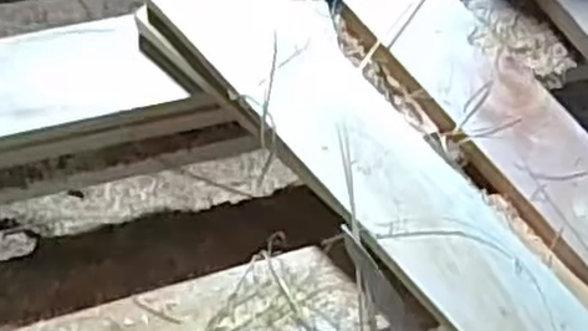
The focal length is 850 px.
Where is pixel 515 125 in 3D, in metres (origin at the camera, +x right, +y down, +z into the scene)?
(0.261, -0.048, 0.986)

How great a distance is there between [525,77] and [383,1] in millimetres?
199

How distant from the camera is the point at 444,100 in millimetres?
992

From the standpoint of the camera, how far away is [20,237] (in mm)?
1451

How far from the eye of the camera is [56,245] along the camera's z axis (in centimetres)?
126.3

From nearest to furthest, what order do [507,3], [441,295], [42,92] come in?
[441,295]
[42,92]
[507,3]

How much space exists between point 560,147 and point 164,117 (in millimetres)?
461

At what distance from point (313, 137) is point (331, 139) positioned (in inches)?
0.75

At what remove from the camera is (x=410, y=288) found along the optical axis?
34.30 inches

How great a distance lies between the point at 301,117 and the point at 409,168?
0.128m

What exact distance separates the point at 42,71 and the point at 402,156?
0.423 meters

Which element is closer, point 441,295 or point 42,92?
point 441,295

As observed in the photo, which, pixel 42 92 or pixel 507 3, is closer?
pixel 42 92

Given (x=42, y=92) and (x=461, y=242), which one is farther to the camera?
(x=42, y=92)

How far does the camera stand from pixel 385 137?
36.64 inches

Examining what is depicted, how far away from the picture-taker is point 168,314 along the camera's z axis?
0.946 meters

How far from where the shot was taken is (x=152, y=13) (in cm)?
98.3

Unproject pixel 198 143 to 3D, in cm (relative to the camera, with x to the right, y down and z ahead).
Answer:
(-11.3, -2.6, 105.3)

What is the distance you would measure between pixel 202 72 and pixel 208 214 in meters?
0.349

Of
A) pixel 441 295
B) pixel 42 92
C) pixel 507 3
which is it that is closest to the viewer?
pixel 441 295

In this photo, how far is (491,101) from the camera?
100.2 cm

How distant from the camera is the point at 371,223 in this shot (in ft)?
2.894

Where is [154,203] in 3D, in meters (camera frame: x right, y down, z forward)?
(-0.219, 0.060, 1.410)
